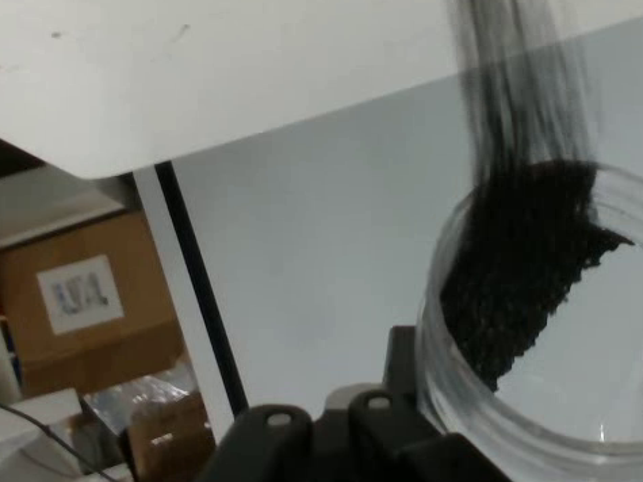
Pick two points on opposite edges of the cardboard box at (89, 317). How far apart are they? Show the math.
Actual size: about 23.0 cm
Opposite edges: (64, 233), (109, 385)
Apparent size = sqrt((109 - 64)^2 + (385 - 233)^2) = 159 px
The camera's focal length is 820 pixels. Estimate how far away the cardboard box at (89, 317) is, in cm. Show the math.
Depth = focal length * actual size / apparent size = 820 * 23.0 / 159 = 118.6 cm
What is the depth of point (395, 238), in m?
1.022
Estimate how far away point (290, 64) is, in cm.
57.8
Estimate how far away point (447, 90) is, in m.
1.031
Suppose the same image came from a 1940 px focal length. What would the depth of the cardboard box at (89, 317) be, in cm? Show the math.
Depth = focal length * actual size / apparent size = 1940 * 23.0 / 159 = 280.6 cm
